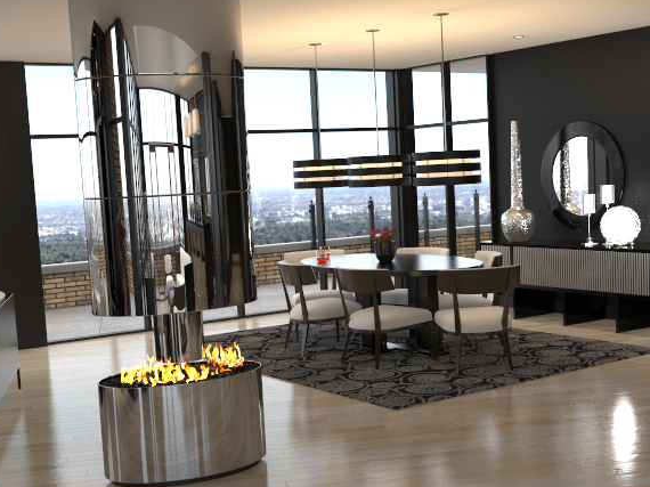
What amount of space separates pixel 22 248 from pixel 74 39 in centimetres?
506

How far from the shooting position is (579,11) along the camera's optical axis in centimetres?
810

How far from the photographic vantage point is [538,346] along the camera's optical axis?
841 centimetres

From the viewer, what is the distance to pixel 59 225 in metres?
10.0

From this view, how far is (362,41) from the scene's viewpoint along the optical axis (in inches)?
368

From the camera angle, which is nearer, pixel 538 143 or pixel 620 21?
pixel 620 21

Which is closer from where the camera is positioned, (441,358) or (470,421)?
(470,421)

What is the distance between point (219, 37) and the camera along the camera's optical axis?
5.16m

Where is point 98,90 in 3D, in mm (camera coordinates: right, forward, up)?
(-1106, 4985, 745)

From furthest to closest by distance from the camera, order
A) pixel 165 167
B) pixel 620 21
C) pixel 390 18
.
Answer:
pixel 620 21 → pixel 390 18 → pixel 165 167

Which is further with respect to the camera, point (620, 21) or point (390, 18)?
point (620, 21)

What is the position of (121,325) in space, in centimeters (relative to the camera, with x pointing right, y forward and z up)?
(-210, 1040, -85)

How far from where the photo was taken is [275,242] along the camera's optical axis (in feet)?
37.2

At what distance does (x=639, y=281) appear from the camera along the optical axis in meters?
8.69

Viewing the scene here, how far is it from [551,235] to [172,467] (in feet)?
20.3

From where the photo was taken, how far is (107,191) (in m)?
5.02

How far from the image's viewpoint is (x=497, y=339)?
8837 mm

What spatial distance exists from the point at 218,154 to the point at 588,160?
221 inches

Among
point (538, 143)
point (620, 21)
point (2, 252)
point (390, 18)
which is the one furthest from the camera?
point (538, 143)

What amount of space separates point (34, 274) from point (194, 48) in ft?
17.5

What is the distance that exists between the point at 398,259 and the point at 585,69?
281cm

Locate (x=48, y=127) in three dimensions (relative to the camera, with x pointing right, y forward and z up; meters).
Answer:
(-2.69, 9.94, 1.13)

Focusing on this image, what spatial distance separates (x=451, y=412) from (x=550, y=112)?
4767 millimetres
